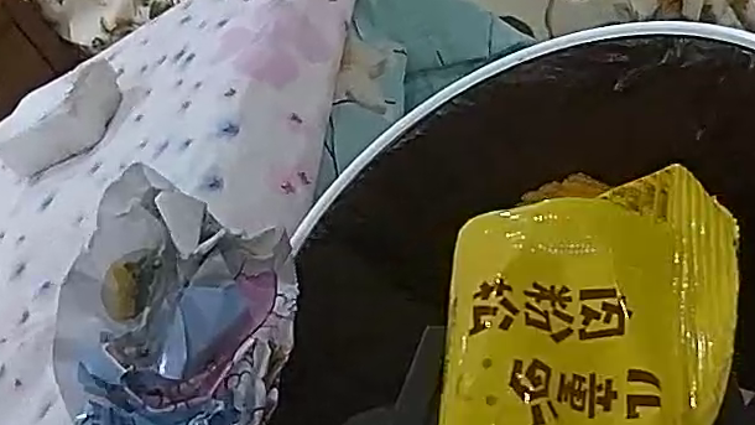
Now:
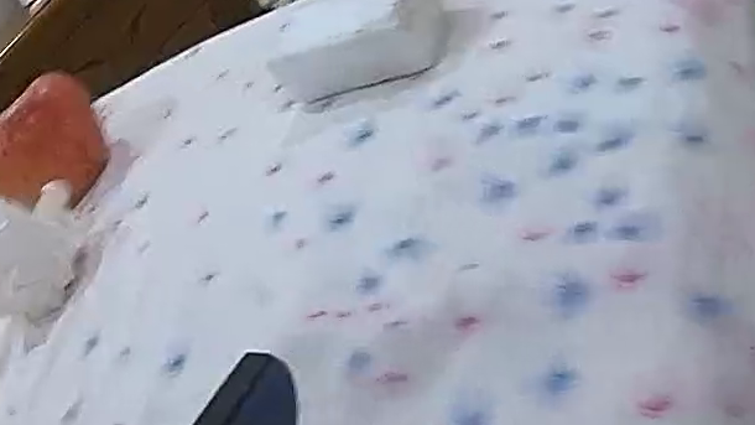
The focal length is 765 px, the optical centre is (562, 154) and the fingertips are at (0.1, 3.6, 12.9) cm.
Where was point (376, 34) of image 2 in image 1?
[54, 119]
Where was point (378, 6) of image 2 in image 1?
[59, 96]
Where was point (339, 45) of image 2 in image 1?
[31, 131]
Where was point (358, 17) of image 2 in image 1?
[46, 107]
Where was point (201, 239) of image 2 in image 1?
out of view
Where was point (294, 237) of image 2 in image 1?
out of view
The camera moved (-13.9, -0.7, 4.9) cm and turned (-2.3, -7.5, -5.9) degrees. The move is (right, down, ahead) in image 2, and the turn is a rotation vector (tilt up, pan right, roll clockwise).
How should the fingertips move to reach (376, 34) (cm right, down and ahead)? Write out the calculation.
In image 1: (54, 119)
Lens distortion: too large to triangulate
Depth by eye ≈ 32.3 cm
Right of the camera ≈ -8.1 cm
Down from the camera ≈ -5.2 cm
Offset = (right, down, depth) - fingertips = (-8.1, -5.2, 32.3) - (0.1, 3.6, 12.9) = (-8.2, -8.8, 19.4) cm
Would closing now pinch that exact spot? no
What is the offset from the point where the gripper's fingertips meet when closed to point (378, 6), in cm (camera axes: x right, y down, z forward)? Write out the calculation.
In image 1: (59, 96)
Lens distortion: too large to triangulate
Depth by eye ≈ 33.5 cm
Right of the camera ≈ -8.4 cm
Down from the camera ≈ -6.7 cm
Offset = (right, down, depth) - fingertips = (-8.4, -6.7, 33.5) - (0.1, 3.6, 12.9) = (-8.5, -10.3, 20.6) cm
Would closing now pinch that exact spot? no
